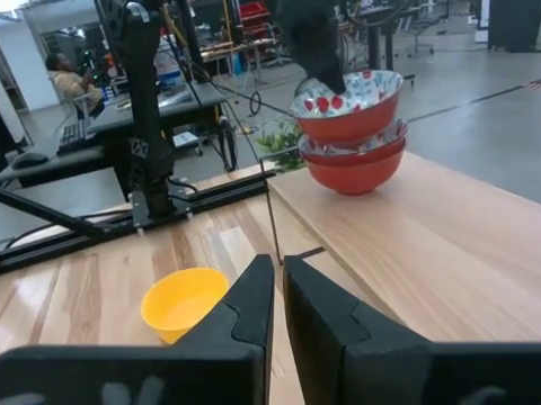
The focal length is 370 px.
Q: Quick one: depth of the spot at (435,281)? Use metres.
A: 0.29
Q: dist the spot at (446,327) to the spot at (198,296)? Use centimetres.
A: 34
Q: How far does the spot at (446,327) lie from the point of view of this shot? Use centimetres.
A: 25
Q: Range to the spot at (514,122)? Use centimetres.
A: 330
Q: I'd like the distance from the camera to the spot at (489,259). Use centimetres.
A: 30
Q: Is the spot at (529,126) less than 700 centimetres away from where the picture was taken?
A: Yes
